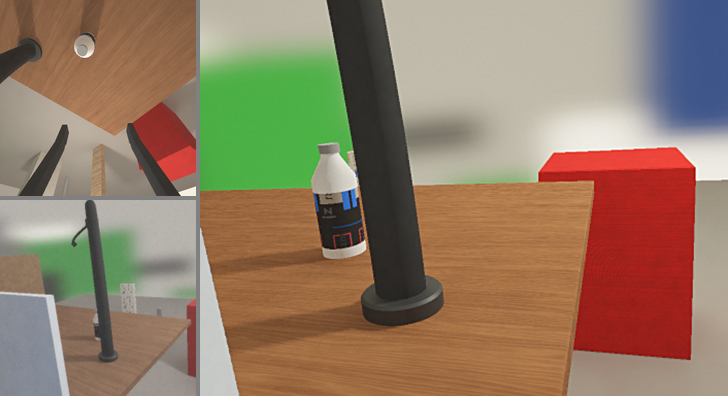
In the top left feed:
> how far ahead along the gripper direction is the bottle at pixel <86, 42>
About 29.8 centimetres
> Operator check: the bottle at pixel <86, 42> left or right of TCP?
Left
